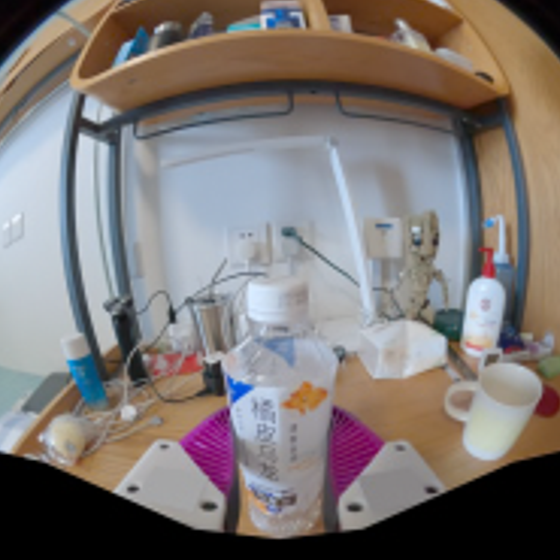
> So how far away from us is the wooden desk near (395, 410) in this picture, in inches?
11.4 inches
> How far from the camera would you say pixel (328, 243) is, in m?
0.547 metres
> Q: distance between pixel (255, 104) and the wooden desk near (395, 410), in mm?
605 millimetres
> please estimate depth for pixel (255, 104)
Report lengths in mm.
469 millimetres
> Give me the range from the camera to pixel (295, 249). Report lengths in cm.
54.3 centimetres
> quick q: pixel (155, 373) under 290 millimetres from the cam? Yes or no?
no
